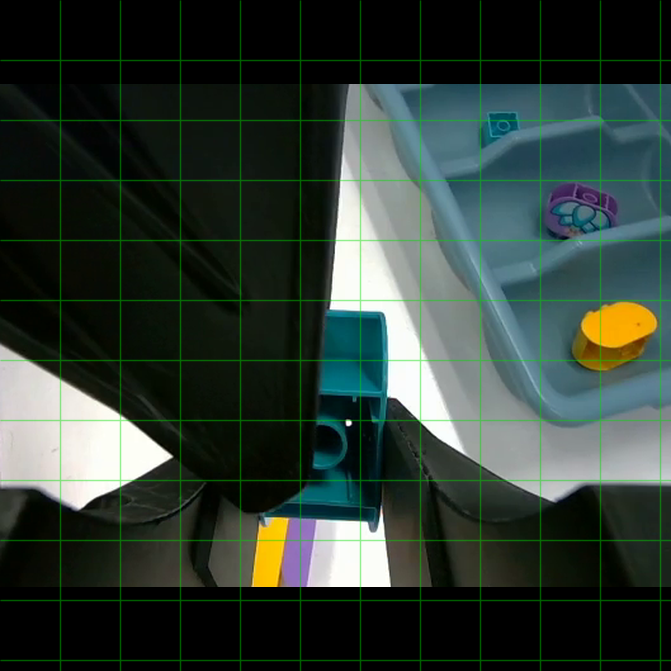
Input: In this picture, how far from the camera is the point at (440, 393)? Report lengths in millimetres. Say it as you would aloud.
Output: Four hundred nineteen millimetres.
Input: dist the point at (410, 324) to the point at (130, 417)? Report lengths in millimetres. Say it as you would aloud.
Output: Three hundred eighty-eight millimetres.
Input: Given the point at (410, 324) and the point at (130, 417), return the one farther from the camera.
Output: The point at (410, 324).
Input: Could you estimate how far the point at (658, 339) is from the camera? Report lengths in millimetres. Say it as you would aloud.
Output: Four hundred forty-three millimetres.
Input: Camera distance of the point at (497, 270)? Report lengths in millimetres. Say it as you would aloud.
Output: Four hundred fourteen millimetres.
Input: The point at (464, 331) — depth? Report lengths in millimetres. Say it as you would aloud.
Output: Four hundred forty-six millimetres.
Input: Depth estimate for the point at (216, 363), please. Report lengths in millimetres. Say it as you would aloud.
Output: Sixty-nine millimetres.
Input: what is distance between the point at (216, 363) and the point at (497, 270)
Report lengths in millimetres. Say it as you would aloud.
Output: Three hundred eighty millimetres.
